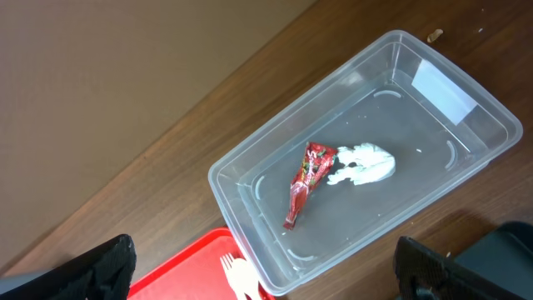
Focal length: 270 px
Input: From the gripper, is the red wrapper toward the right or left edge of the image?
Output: right
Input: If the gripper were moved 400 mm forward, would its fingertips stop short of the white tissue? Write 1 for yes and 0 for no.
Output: 0
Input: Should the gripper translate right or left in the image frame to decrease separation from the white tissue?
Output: right
